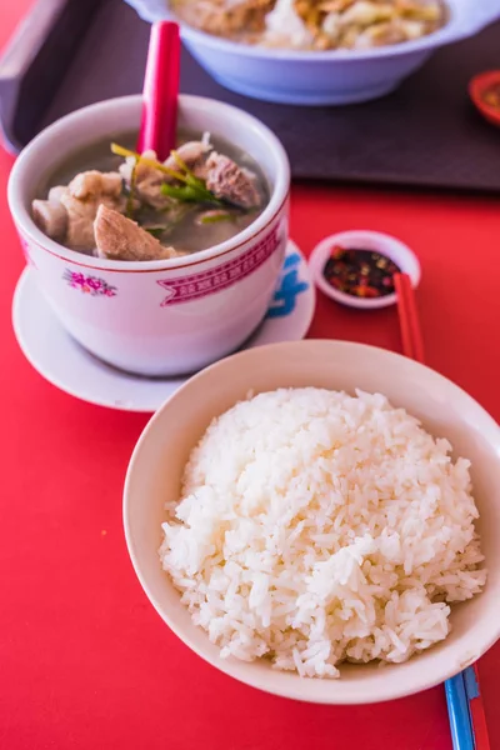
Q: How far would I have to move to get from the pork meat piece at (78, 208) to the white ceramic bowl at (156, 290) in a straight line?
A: I'd say 2.5 inches.
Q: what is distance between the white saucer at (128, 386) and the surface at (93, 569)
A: I'd say 3.5 inches.
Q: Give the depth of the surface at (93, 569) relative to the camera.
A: That's 18.1 inches.
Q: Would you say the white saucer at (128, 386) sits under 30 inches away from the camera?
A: Yes
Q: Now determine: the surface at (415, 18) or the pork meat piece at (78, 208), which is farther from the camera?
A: The surface at (415, 18) is the farther one.
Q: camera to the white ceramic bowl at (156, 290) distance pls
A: Its depth is about 17.4 inches.
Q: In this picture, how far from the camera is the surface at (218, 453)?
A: 17.7 inches, roughly.
